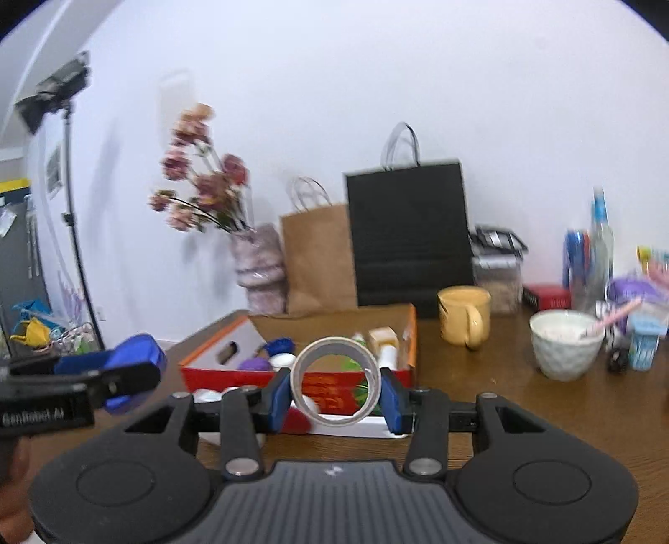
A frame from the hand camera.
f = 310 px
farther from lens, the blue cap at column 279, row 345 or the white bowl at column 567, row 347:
the blue cap
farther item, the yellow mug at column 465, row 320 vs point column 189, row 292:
point column 189, row 292
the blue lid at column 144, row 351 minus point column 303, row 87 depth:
-19.8 inches
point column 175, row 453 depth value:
2.2 inches
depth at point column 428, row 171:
22.1 inches
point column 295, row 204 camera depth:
31.7 inches
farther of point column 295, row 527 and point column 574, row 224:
point column 574, row 224
